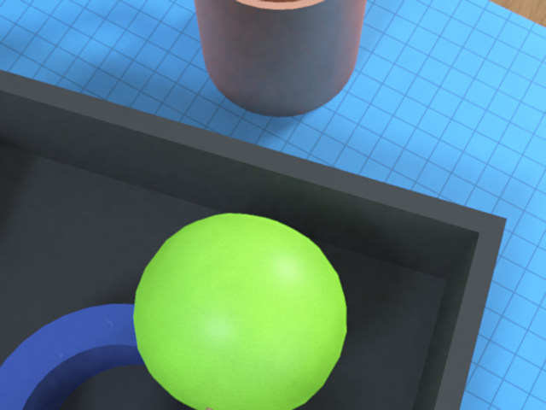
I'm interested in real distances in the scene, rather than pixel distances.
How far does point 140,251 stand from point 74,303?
0.123 feet

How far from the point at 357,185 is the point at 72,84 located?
0.17m

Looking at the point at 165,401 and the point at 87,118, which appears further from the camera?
the point at 165,401

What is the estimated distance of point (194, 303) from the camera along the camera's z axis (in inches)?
11.28

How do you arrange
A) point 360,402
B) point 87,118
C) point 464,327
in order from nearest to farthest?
point 464,327, point 87,118, point 360,402

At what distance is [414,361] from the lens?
1.307 ft

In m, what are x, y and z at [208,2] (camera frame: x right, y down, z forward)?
(-0.026, -0.082, 0.368)

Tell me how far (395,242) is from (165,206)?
0.11 m

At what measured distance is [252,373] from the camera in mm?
287

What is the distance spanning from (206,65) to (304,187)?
4.45 inches

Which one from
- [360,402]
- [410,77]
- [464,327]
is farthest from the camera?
[410,77]

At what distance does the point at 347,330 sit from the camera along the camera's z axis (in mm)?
403

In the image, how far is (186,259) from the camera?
0.29 m

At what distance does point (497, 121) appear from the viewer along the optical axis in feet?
1.44

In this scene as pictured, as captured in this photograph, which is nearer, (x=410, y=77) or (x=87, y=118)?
(x=87, y=118)

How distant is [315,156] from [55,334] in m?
0.15

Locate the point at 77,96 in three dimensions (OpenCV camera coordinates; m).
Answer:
(-0.079, -0.043, 0.362)

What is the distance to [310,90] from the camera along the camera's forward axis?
0.42 meters

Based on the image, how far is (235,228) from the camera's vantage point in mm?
301

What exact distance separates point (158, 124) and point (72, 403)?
131 mm

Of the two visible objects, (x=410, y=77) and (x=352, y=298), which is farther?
(x=410, y=77)

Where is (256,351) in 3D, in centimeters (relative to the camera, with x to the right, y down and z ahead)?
(-0.5, 4.6, 28.4)

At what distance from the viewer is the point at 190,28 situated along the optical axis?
45.8cm
